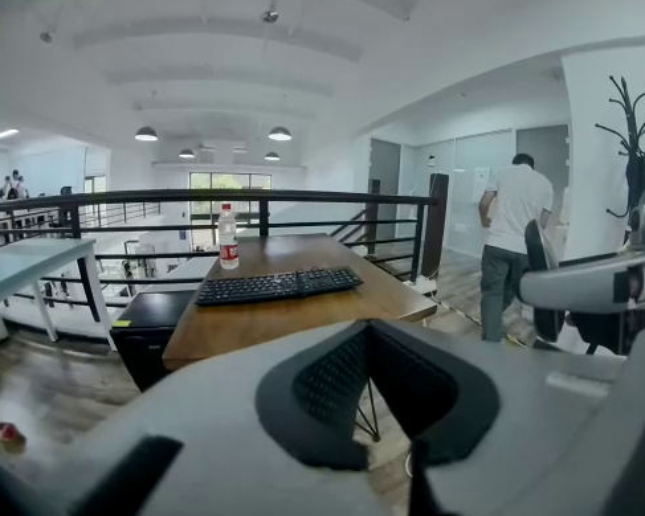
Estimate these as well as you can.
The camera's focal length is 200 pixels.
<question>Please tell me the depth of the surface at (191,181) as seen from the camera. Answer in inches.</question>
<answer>approximately 242.8in</answer>
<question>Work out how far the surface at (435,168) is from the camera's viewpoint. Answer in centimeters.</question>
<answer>approximately 357.0cm</answer>
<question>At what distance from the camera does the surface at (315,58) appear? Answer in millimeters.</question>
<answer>approximately 2614mm</answer>
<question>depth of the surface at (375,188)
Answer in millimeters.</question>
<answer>approximately 2864mm</answer>
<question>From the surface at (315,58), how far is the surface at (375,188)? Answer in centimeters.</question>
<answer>approximately 275.4cm</answer>
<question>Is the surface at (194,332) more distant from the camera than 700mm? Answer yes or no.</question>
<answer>no</answer>
